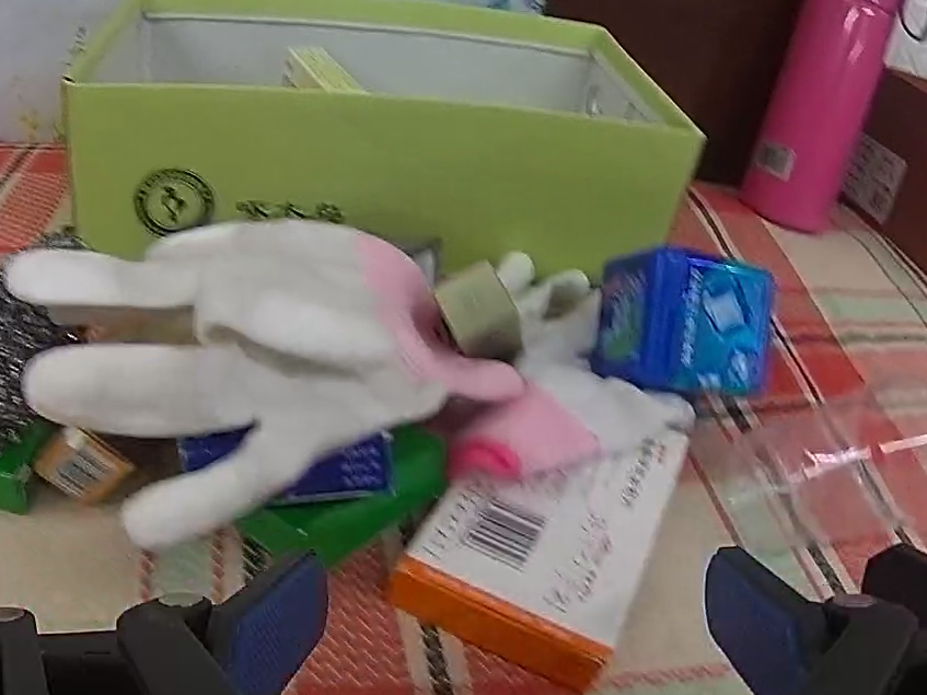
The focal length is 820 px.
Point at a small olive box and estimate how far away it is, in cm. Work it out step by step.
Pixel: (478, 313)
Opposite edges: (460, 270), (499, 359)
Size in the image = √((499 − 460)² + (359 − 270)²) = 97 px
Actual size ≈ 3.5 cm
Depth = focal length × actual size / size in the image = 820 × 3.5 / 97 = 29.6 cm
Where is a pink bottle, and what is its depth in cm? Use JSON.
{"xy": [829, 83], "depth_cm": 47.2}
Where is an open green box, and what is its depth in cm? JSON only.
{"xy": [374, 149], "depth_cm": 32.9}
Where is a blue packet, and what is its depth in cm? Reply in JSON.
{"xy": [686, 324], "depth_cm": 31.0}
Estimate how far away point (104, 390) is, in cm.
16.5
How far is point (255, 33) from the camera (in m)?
0.42
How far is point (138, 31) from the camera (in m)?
0.39
